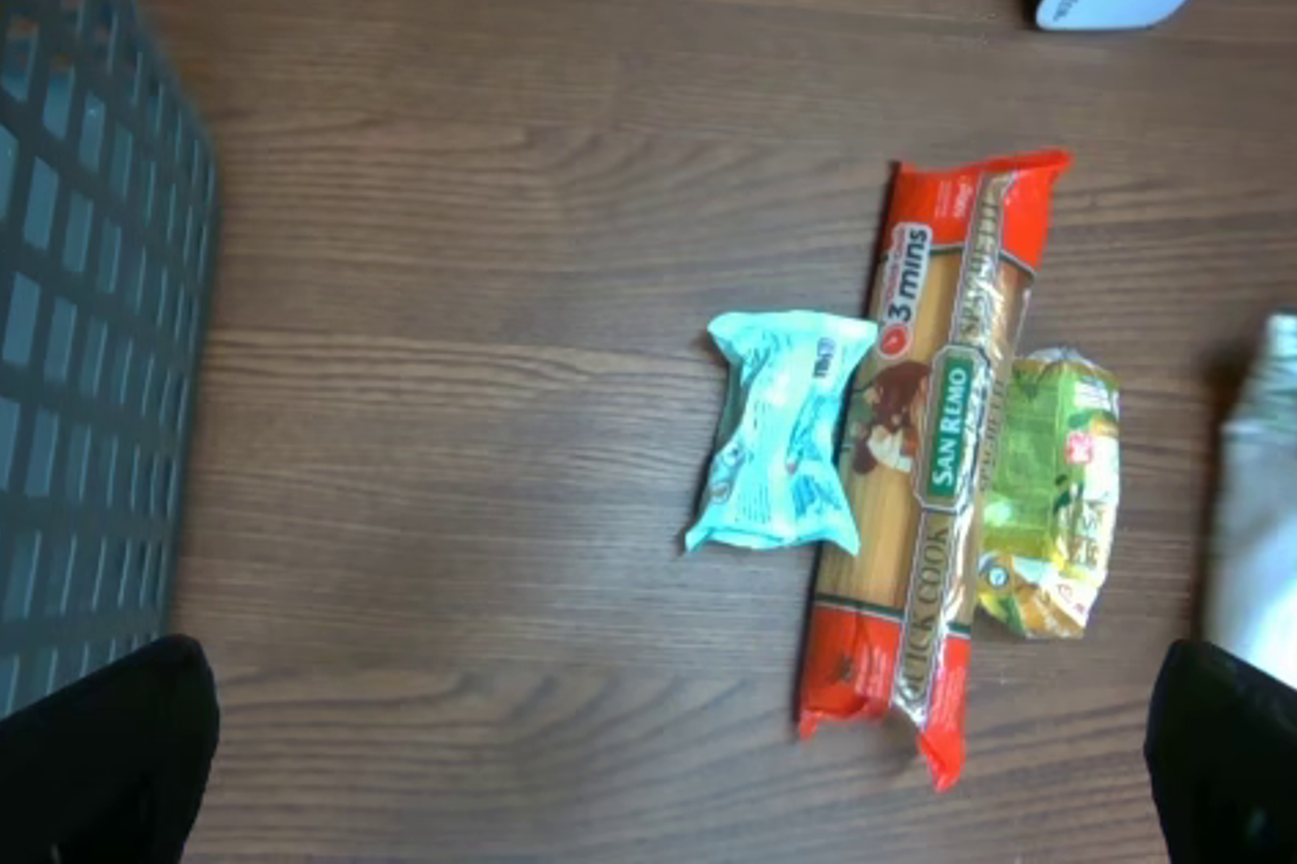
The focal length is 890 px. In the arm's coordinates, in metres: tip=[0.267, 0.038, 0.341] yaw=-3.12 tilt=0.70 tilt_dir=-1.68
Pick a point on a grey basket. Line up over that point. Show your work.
Grey basket: at (1, 218)
Where the gripper would land: (590, 612)
Error right in the picture ≈ -0.179 m
Error up in the picture ≈ 0.113 m
Picture right, in the arm's axes = (cos(yaw), sin(yaw)) = (cos(-3.12), sin(-3.12)) = (-1.000, -0.022)
Picture up, in the arm's axes = (-sin(yaw), cos(yaw)) = (0.022, -1.000)
Move = error right × picture right + error up × picture up = -0.179 × (-1.000, -0.022) + 0.113 × (0.022, -1.000) = (0.181, -0.109) m
Target = tip + move = (0.267, 0.038) + (0.181, -0.109) = (0.448, -0.071) m
Length of the move = √(0.181² + (-0.109)²) = 0.211 m
Lined up before moving (within 0.02 m)? 0.211 ≥ 0.02, so no
